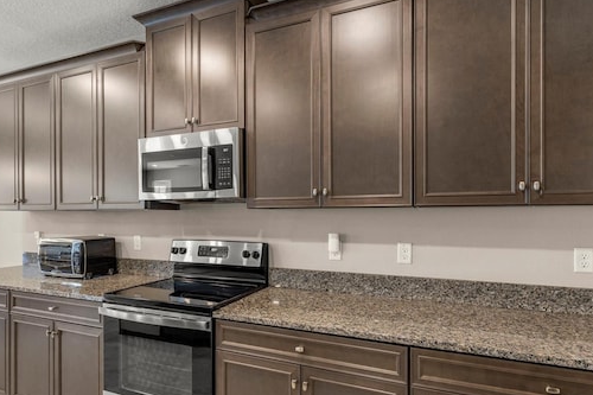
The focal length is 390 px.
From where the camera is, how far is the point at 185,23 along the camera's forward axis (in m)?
2.43

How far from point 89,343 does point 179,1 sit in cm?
217

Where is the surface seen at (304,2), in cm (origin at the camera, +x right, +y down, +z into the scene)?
(4, -104, 213)

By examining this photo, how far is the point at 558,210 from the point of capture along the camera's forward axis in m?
1.91

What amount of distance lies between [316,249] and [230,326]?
0.78 m

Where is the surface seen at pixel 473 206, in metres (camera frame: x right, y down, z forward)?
(0.86, 0.05, 1.89)

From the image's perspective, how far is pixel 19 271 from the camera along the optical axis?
127 inches

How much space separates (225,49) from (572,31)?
170 cm

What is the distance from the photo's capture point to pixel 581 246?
1.87m

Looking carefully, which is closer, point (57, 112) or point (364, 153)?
point (364, 153)

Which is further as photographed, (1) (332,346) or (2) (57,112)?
(2) (57,112)

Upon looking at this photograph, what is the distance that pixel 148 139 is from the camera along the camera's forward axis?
2.51m

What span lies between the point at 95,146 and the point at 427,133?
2.29 meters

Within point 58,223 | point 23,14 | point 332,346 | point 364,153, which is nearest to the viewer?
point 332,346

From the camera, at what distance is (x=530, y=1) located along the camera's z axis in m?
1.70

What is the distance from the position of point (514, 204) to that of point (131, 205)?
232cm

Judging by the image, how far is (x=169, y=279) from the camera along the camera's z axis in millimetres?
2749

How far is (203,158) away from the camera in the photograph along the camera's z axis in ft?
7.49

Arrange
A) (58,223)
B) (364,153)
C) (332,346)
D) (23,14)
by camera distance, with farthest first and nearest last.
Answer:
(58,223), (23,14), (364,153), (332,346)

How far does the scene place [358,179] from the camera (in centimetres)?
199

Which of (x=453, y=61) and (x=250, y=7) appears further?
(x=250, y=7)

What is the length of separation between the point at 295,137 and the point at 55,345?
203cm

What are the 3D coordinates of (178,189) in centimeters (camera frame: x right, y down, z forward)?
(-74, -5, 240)
